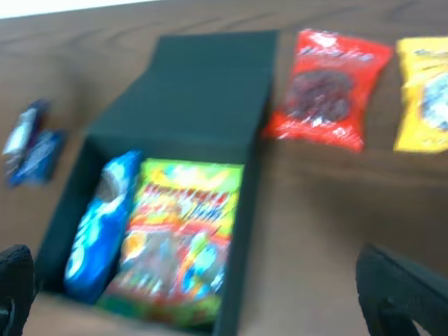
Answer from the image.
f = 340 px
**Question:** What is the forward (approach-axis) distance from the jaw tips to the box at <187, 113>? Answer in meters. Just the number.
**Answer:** 0.297

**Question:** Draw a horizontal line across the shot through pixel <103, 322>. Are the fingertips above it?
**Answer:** yes

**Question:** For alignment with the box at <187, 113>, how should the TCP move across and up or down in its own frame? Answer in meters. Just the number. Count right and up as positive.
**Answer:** -0.005, -0.056

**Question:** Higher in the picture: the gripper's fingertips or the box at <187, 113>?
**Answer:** the box at <187, 113>

